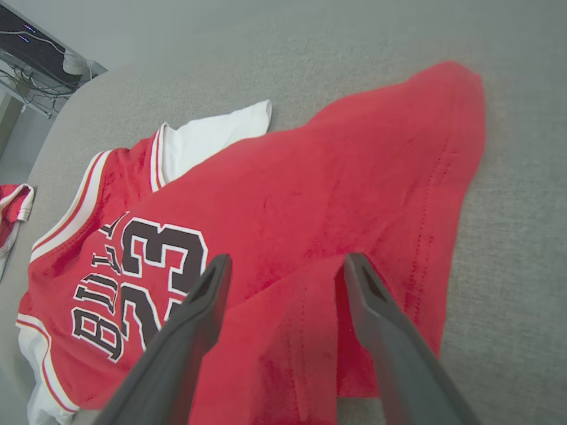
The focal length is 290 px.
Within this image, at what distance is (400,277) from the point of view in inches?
4.65

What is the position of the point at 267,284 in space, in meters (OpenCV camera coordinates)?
(-0.007, 0.034, 0.136)

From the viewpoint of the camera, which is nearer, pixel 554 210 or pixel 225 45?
pixel 554 210

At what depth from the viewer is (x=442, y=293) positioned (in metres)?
0.118

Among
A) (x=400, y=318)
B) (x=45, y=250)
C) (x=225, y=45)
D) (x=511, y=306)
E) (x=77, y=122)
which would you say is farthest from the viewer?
(x=77, y=122)

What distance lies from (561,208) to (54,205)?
50.1 centimetres

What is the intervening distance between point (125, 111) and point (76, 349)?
286 millimetres

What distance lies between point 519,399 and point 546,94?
13.9 centimetres

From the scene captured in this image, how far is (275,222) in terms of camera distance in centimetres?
14.1

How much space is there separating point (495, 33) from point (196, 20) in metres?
0.642

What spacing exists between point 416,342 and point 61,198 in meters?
0.453

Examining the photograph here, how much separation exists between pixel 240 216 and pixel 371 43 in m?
0.150

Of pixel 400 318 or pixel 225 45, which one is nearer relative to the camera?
pixel 400 318

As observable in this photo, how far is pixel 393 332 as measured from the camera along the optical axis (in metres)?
0.072

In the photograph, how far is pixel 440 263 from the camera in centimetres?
12.1

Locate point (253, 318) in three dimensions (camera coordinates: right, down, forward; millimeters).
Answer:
(-14, 47, 126)

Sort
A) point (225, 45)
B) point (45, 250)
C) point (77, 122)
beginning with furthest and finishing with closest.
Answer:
point (77, 122) > point (225, 45) > point (45, 250)

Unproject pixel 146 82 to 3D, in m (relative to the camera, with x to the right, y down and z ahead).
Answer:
(-0.174, -0.165, 0.380)

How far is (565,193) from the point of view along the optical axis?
12.1cm

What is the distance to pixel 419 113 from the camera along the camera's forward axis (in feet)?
0.408

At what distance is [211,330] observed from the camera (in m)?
0.083

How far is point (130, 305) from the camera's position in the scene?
0.607 ft

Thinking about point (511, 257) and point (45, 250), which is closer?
point (511, 257)
